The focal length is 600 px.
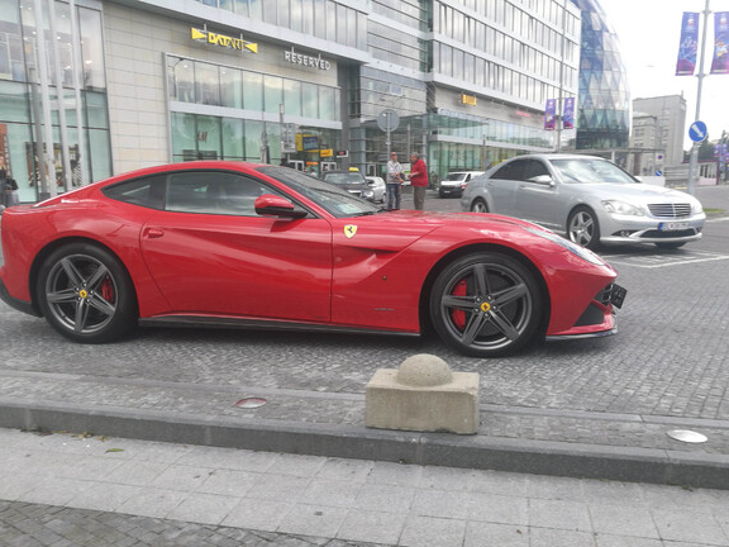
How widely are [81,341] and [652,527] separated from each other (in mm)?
3993

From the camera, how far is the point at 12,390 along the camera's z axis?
344 centimetres

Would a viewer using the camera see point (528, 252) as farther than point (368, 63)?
No

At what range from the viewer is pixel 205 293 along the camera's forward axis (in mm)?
4227

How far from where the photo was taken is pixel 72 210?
4492 mm

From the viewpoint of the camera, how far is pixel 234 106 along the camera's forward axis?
32.8m

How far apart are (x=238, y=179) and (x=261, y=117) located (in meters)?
31.5

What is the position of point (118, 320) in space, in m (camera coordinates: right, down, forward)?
(-1.82, 0.35, 4.41)

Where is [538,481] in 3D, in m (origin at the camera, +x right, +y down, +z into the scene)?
(0.74, 0.89, 2.55)

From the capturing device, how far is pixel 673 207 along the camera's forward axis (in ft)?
29.2

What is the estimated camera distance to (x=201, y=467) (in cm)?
272

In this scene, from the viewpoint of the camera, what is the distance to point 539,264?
12.5 feet

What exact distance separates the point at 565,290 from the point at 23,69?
2661 centimetres

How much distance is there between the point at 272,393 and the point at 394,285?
1.09 metres

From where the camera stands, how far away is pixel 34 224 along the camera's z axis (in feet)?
14.8

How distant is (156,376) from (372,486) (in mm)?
1853

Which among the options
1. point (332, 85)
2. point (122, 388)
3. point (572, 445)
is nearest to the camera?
point (572, 445)

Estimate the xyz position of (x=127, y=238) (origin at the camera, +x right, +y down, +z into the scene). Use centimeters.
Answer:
(-171, -25, 432)

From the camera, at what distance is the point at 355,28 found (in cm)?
4022

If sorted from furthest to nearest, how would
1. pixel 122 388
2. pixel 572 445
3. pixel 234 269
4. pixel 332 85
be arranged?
pixel 332 85, pixel 234 269, pixel 122 388, pixel 572 445

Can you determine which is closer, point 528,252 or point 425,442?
point 425,442

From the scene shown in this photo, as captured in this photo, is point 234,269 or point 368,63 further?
point 368,63

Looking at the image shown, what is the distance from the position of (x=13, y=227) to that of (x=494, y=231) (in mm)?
3615
